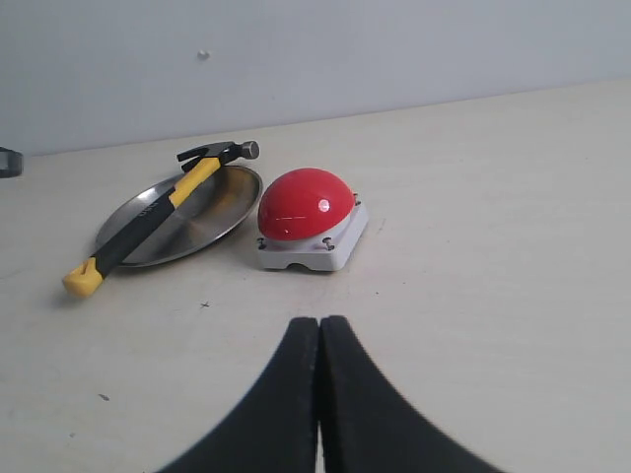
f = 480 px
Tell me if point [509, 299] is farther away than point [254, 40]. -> No.
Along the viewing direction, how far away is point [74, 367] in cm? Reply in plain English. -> Looks like 41.8cm.
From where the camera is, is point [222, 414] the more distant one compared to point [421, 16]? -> No.
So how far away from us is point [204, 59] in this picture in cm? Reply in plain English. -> About 75.2cm.
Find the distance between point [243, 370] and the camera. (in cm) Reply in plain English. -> I'd say 36.3cm.
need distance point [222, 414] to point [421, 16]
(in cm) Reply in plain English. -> Around 52.0cm, point to point.
